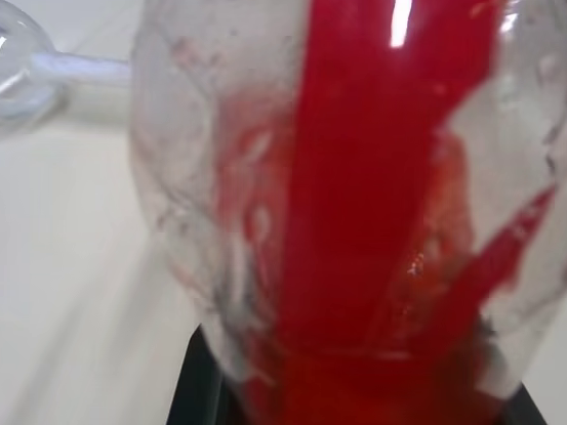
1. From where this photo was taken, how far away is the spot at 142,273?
17.1 centimeters or so.
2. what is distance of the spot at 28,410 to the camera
The camera is 13.7 centimeters from the spot at 28,410.
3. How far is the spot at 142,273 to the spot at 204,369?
Close to 11.5 centimeters.
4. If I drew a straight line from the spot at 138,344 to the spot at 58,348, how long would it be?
3.0 centimeters or so.
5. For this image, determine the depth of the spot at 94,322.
15.8 centimeters, roughly.
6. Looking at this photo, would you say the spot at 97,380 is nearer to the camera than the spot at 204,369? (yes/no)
No
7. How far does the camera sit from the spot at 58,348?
I'd estimate 15.1 centimeters.
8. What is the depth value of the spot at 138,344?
It's roughly 15.1 centimeters from the lens.
